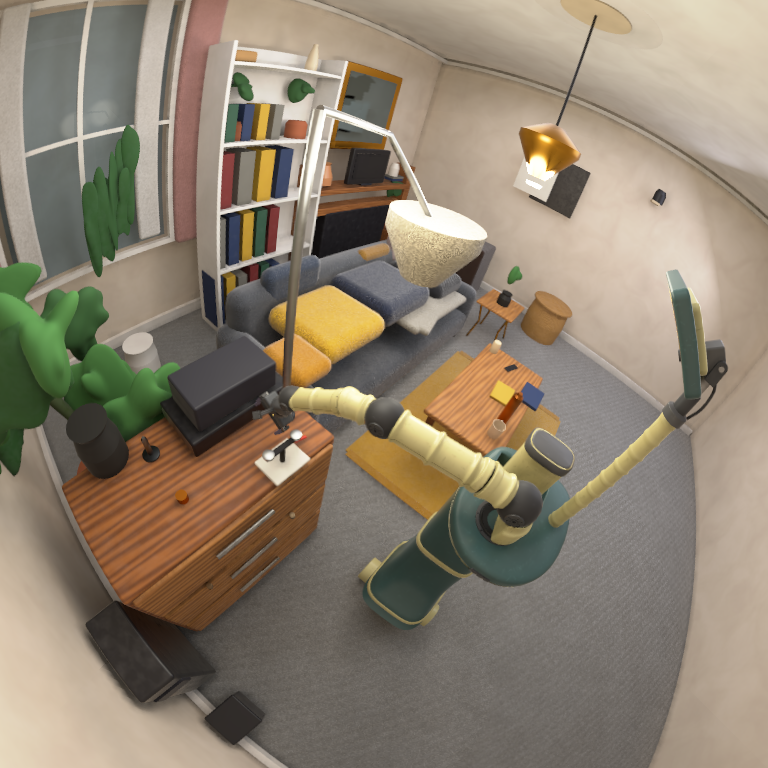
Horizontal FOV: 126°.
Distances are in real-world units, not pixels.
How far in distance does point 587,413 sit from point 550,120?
3.49 metres

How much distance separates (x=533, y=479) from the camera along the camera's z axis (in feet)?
2.77

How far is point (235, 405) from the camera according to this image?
1.13 meters

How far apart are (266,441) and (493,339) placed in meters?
3.17

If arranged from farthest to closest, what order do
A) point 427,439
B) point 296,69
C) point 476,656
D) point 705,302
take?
point 705,302
point 296,69
point 476,656
point 427,439

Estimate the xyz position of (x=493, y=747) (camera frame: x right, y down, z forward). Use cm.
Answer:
(59.4, 197.2, 108.8)

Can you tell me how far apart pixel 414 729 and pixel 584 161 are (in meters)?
5.26

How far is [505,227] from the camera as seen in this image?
4.12 m

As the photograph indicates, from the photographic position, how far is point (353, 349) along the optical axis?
215.4 cm

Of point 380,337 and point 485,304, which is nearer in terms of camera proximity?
point 380,337

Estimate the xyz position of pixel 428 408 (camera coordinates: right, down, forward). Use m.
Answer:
(0.273, 0.150, 2.133)

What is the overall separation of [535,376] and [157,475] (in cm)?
264.1

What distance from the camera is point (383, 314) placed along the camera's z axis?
93.57 inches

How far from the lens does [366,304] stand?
7.904 ft

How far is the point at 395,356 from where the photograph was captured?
8.818 feet

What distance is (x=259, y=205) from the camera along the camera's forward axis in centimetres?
231.7

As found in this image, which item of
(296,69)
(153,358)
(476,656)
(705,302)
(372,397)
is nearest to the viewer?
(372,397)

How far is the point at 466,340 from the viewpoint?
143.46 inches

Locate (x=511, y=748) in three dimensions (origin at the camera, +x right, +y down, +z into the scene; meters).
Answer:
(0.706, 2.018, 1.079)

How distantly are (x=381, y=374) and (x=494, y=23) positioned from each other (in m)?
2.97

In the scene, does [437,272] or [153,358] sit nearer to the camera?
[437,272]

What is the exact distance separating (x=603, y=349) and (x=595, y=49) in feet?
11.95

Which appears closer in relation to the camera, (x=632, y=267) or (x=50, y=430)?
(x=50, y=430)
